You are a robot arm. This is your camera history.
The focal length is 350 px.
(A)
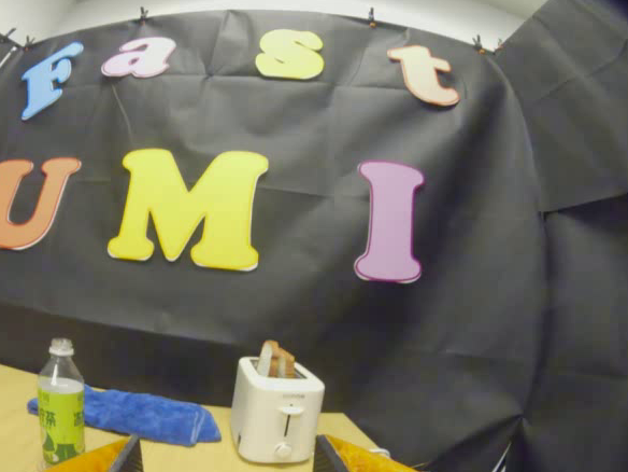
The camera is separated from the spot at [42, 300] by 64.8 cm.
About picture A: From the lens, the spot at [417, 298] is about 73.5 cm away.
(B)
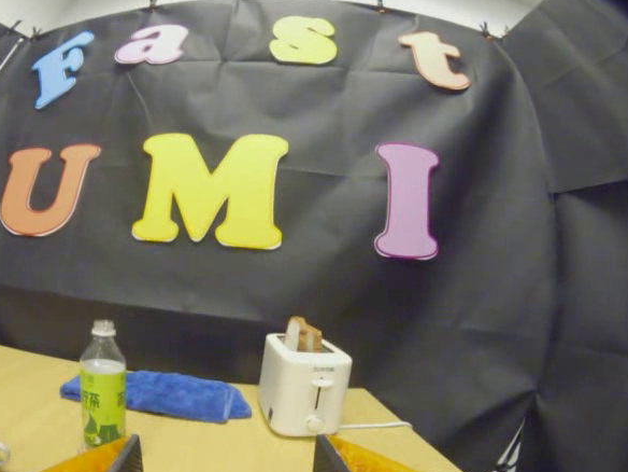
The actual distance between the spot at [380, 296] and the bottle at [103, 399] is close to 61.1 cm.
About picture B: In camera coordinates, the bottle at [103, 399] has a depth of 31.8 cm.
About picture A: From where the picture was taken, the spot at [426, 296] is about 73.4 cm away.
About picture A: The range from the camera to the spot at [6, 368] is 55.4 cm.
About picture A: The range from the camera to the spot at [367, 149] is 82.0 cm.
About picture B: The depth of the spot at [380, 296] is 76.8 cm.
